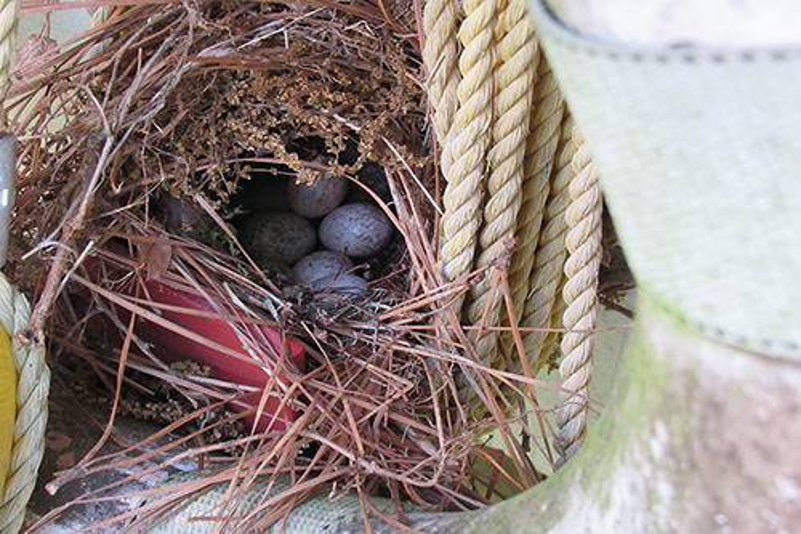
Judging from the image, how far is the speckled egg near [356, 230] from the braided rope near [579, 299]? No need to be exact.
~9 cm

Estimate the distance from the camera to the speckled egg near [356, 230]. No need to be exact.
~31 cm

